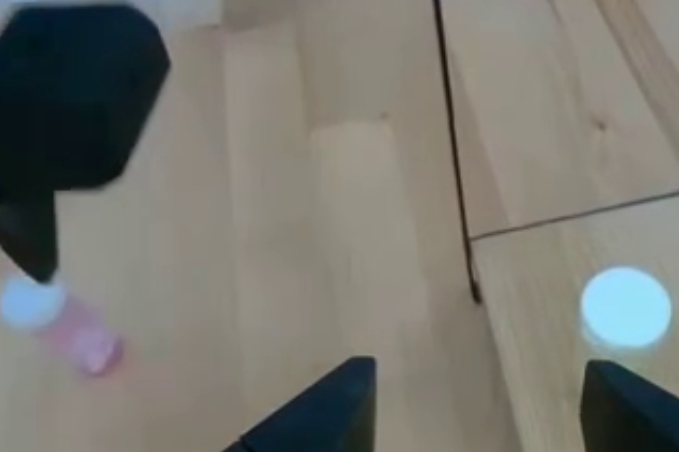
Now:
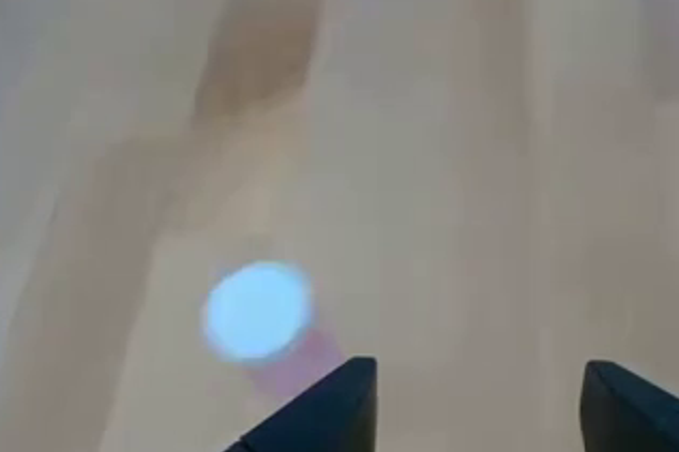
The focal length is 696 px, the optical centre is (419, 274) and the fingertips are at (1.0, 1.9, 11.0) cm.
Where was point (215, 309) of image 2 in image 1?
[8, 293]
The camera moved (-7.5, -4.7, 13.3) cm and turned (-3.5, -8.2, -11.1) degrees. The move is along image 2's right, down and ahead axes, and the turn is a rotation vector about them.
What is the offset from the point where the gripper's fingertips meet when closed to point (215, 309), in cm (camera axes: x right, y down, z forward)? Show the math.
Match in image 1: (8, 293)
Lens distortion: small
With the camera's turn undone = (8, 293) rotated by (3.5, 8.2, 11.1) degrees = (139, 186)
Shift in y = 186 - 309 = -123 px
Pixels from centre = 186 - 274 = -88 px
Depth = (focal length × move down - pixels from centre × move ahead) / shift = (696 × (-4.7) - (-88) × 13.3) / (-123) = (-3271.2 - (-1170.4)) / (-123) = -2100.8 / (-123) = 17.1 cm
Right of the camera = (x - centre x) × depth / focal length = (215 - 419) × 17.1 / 696 = -5.0 cm
Down from the camera = (y - centre y) × depth / focal length = (309 - 274) × 17.1 / 696 = 0.9 cm
From the fingertips = (right, down, depth) - fingertips = (-5.0, 0.9, 17.1) - (1.0, 1.9, 11.0) = (-6.0, -1.0, 6.1) cm
Would the fingertips close on that exact spot? no
